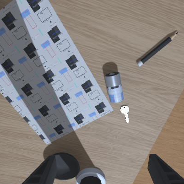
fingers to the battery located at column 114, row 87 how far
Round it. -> 22 cm
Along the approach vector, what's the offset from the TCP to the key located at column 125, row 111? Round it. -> 25 cm
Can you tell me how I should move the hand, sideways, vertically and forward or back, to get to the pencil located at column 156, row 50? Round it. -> right by 12 cm, up by 8 cm, forward by 24 cm
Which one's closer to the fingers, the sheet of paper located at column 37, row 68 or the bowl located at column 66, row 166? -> the sheet of paper
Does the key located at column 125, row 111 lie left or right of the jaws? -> right
